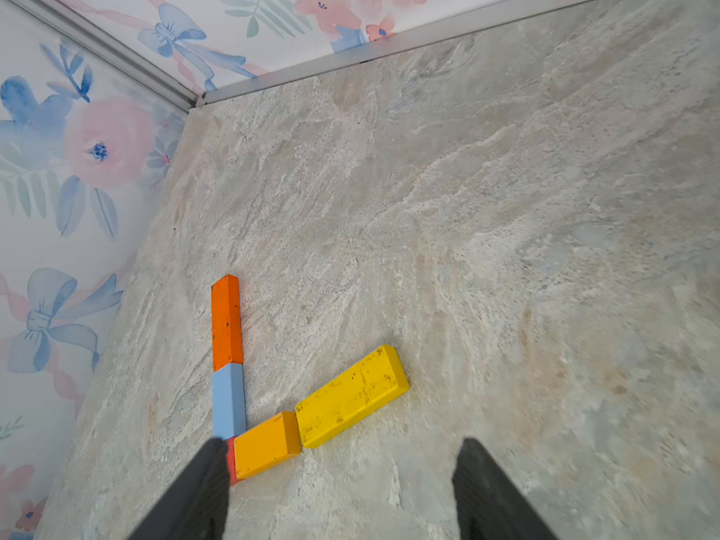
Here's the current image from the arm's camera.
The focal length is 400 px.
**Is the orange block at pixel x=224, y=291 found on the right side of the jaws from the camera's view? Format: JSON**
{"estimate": false}

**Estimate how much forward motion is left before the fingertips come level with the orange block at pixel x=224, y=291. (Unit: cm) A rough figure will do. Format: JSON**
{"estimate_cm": 28}

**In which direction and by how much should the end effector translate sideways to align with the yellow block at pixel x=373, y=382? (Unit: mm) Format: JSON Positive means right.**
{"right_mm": 17}

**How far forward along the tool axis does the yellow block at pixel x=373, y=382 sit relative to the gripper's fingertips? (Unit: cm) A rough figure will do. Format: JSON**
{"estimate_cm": 14}

